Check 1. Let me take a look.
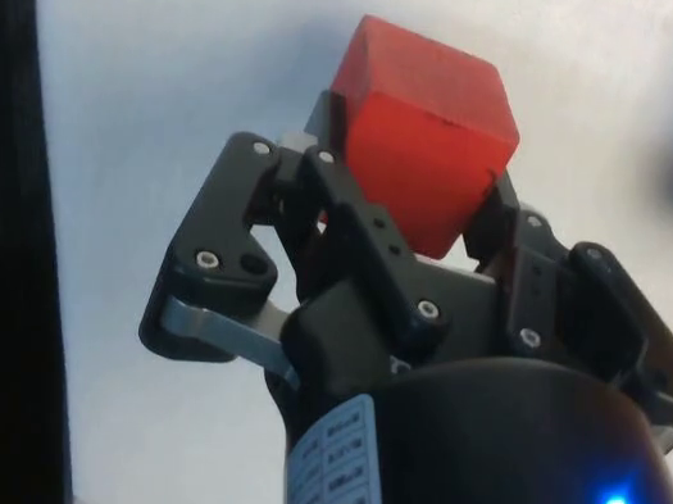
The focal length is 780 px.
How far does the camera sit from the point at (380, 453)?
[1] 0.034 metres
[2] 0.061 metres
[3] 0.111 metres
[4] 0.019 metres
[3]
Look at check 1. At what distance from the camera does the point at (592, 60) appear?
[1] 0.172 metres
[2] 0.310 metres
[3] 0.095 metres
[2]
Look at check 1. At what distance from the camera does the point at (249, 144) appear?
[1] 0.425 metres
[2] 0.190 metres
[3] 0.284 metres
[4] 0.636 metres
[2]
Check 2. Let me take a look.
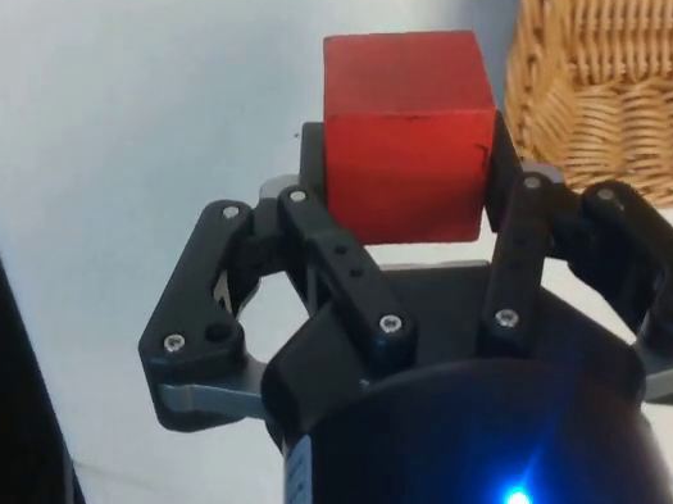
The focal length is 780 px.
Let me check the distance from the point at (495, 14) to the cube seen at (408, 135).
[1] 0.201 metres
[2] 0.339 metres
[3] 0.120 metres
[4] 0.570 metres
[1]
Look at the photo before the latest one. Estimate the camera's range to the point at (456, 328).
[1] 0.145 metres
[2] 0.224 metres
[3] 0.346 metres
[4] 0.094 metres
[1]
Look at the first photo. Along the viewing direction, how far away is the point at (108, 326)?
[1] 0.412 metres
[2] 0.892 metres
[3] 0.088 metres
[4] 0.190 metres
[1]
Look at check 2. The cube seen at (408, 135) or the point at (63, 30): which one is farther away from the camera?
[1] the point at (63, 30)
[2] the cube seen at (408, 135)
[1]
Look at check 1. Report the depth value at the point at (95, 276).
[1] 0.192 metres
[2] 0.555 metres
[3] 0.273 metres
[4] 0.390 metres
[4]
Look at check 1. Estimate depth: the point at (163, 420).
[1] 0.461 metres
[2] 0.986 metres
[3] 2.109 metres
[1]
